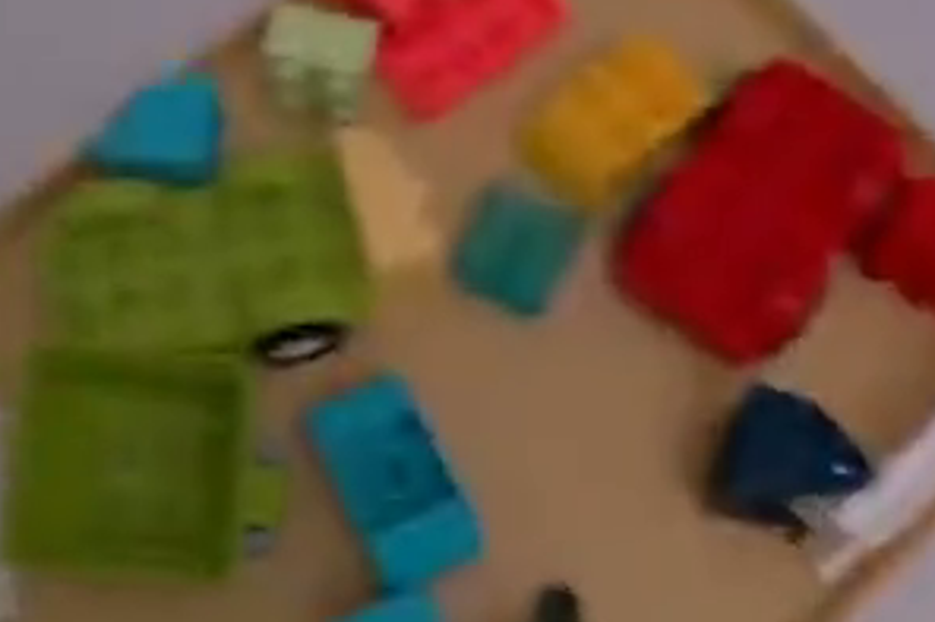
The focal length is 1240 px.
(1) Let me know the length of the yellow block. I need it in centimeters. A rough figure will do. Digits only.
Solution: 6
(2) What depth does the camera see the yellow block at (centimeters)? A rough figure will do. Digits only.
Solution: 39
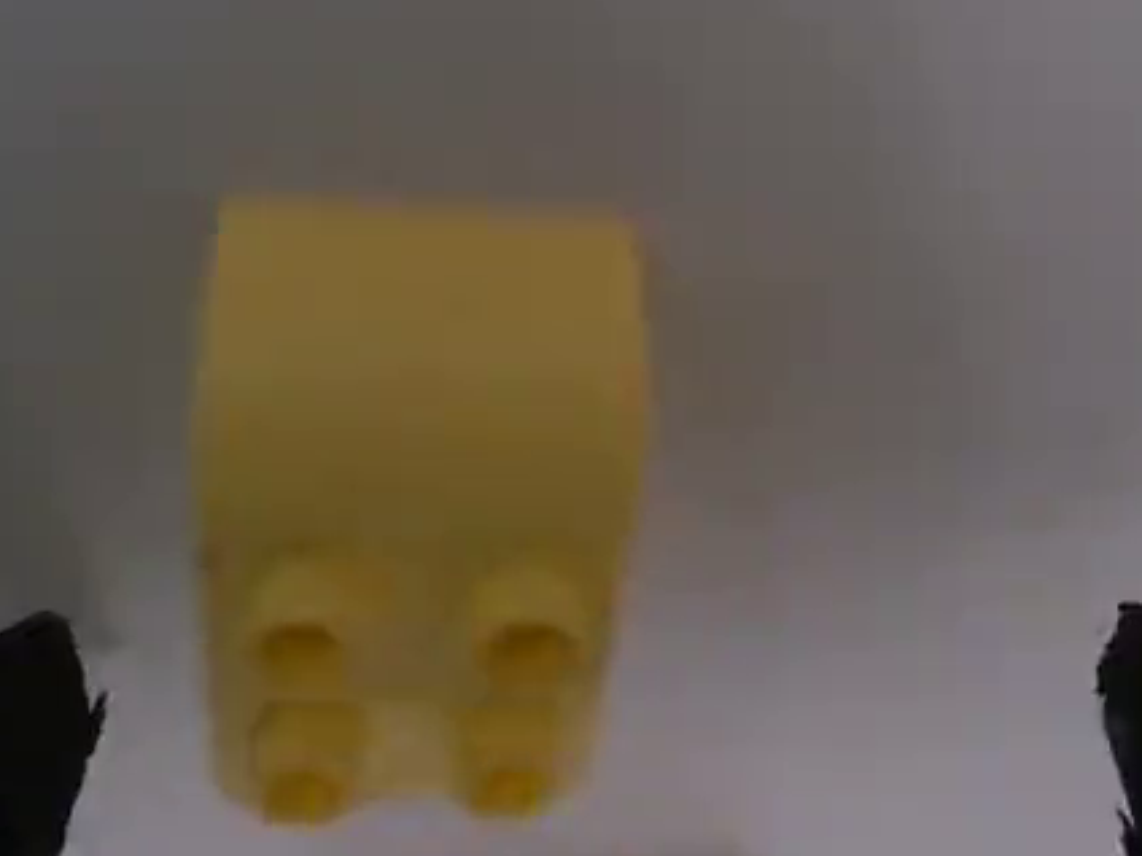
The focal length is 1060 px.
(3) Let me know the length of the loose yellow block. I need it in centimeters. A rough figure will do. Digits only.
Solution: 5
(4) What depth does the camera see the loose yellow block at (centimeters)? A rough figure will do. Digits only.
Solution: 7
